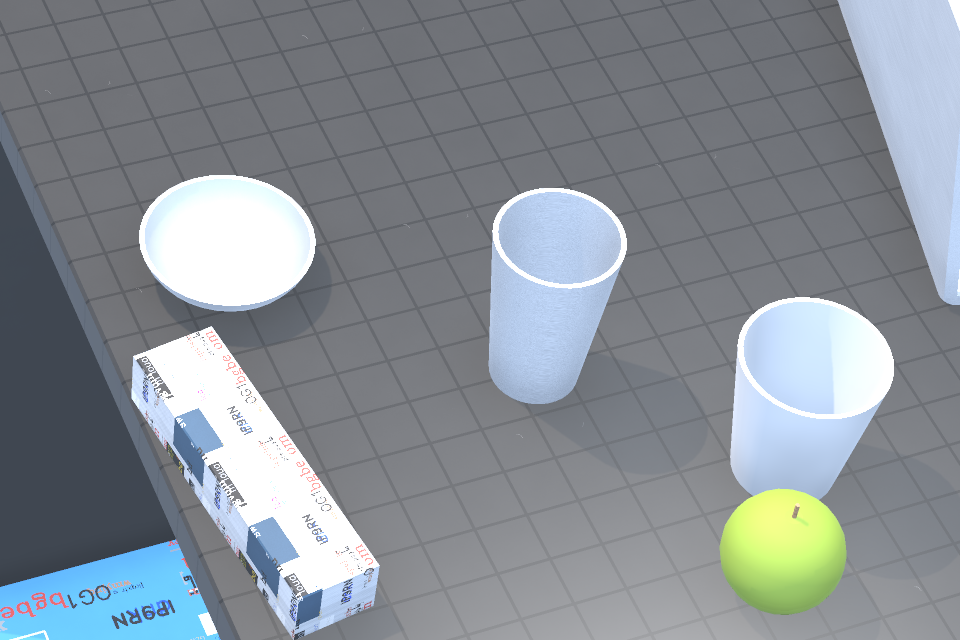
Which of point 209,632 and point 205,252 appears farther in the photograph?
point 209,632

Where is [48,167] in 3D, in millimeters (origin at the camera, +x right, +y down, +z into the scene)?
(-253, -90, 1783)

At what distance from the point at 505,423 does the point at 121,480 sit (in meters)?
1.004

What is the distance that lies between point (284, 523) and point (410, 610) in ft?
0.272

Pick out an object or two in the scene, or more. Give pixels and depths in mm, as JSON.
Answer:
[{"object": "bowl", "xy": [227, 242], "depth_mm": 1755}]

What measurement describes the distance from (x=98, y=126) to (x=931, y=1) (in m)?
0.497

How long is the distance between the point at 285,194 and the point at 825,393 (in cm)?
33.1

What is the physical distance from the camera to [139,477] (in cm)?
265.0

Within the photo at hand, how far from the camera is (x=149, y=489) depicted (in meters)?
2.669

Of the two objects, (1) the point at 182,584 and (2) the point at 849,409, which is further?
(1) the point at 182,584

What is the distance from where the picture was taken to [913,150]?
180.1 centimetres

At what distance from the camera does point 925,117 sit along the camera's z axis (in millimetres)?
1754

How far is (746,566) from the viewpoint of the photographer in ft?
5.234

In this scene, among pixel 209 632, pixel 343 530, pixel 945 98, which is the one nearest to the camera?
pixel 343 530

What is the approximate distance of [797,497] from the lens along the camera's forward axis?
63.36 inches

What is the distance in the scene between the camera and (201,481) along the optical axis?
1623mm

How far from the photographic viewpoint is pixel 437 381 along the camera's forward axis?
171.1cm

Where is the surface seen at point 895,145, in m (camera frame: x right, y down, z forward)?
(0.253, -0.106, 1.851)
